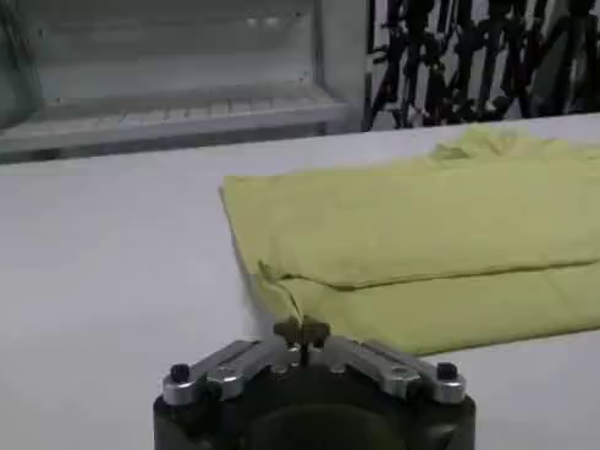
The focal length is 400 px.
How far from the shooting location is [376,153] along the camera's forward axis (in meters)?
0.541

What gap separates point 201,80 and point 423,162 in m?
1.004

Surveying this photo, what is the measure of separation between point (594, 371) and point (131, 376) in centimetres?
25.0

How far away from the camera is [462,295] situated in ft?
0.904

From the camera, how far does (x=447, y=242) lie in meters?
0.334

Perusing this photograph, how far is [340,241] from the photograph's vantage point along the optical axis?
336 mm

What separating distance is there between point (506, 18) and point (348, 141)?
96.5cm

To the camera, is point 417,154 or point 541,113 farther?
point 541,113

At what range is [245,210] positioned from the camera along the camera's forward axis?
0.386 meters

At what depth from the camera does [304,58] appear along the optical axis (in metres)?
1.325

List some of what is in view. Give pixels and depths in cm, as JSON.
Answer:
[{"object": "T-shirt", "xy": [457, 231], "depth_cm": 34.8}]

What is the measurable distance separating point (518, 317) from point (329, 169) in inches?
10.69

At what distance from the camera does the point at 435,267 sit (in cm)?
30.3

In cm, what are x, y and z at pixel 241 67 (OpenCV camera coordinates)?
(-19.2, -50.9, 130.3)

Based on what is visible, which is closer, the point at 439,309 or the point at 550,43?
the point at 439,309

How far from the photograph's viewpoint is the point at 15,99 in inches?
43.78

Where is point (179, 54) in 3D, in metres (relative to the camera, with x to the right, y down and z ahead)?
(-0.381, -0.535, 1.248)

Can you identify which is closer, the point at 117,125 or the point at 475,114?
the point at 117,125
